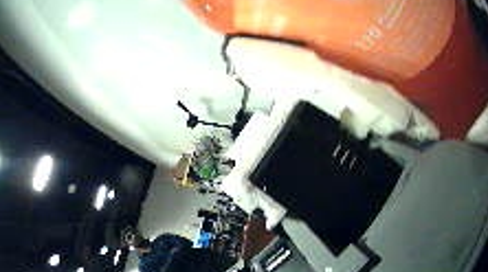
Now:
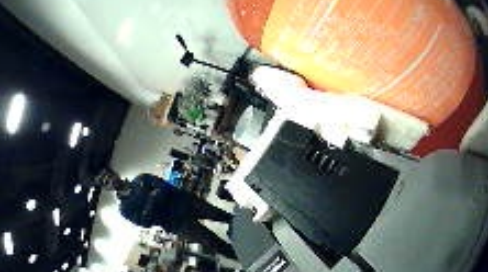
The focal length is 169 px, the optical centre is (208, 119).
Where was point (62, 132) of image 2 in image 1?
[88, 194]
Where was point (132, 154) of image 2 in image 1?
[160, 219]
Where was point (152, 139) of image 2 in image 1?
[179, 201]
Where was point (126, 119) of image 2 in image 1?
[151, 183]
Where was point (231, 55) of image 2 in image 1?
[231, 110]
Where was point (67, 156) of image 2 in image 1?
[93, 218]
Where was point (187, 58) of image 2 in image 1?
[193, 120]
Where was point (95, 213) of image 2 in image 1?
out of view
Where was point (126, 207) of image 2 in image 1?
[146, 264]
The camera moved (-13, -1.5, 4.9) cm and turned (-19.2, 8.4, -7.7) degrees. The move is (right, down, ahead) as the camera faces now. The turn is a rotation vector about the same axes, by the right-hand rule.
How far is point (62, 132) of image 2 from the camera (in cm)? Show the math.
In image 1: (88, 194)
Lens distortion: too large to triangulate
Depth ~ 331.5 cm
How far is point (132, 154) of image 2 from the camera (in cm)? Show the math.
In image 1: (160, 219)
Lens distortion: too large to triangulate
Depth ~ 597.0 cm
